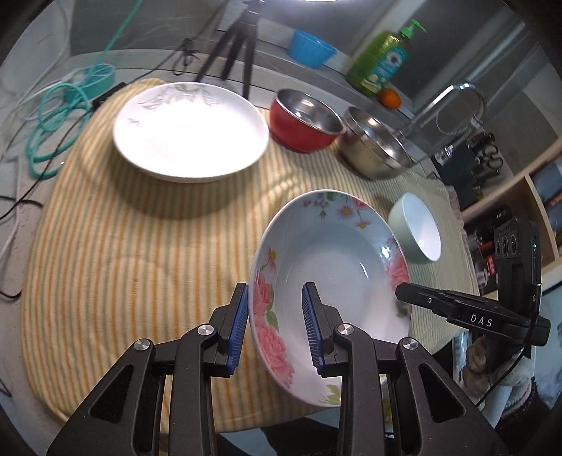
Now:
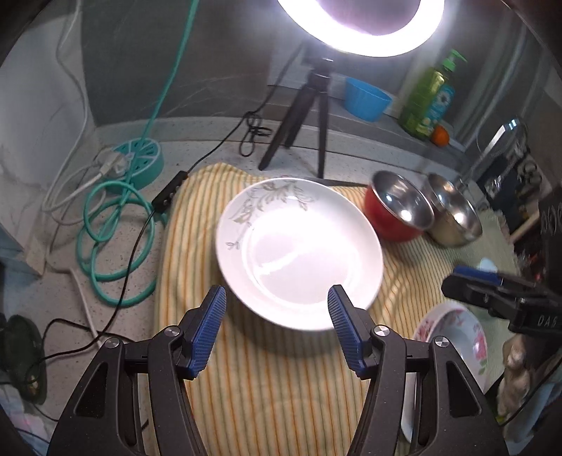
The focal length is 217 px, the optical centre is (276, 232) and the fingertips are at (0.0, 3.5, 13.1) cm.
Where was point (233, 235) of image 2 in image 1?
[138, 115]
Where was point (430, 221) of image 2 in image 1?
[337, 131]
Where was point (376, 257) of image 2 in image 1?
[260, 143]
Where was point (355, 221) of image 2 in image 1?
[251, 118]
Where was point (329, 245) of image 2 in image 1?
[221, 135]
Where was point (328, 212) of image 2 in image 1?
[230, 111]
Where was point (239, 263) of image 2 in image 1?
[135, 134]
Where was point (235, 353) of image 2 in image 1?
[103, 203]
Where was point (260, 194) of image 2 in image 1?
[171, 92]
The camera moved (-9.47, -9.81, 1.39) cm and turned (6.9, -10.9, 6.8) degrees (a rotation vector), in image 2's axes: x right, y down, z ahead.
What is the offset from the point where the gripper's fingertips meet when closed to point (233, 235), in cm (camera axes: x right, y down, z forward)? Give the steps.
In image 1: (138, 115)
Lens distortion: too large to triangulate
Depth by eye ≈ 21.9 cm
Right of the camera = (x - centre x) · depth / focal length = (233 - 276) · 21.9 / 217 = -4.3 cm
Down from the camera = (y - centre y) · depth / focal length = (235 - 232) · 21.9 / 217 = 0.3 cm
From the fingertips = (right, down, depth) - fingertips = (-4.3, 0.3, 21.9) - (0.0, 3.5, 13.1) = (-4.3, -3.2, 8.8) cm
Between the fingers? no
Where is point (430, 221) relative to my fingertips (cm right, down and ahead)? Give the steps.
In image 1: (337, 131)
Lens distortion: too large to triangulate
Depth by eye ≈ 24.1 cm
Right of the camera ≈ 21.0 cm
Down from the camera ≈ -1.5 cm
From the fingertips = (right, down, depth) - fingertips = (21.0, -1.5, 24.1) - (0.0, 3.5, 13.1) = (21.0, -5.0, 11.0) cm
Between the fingers? no
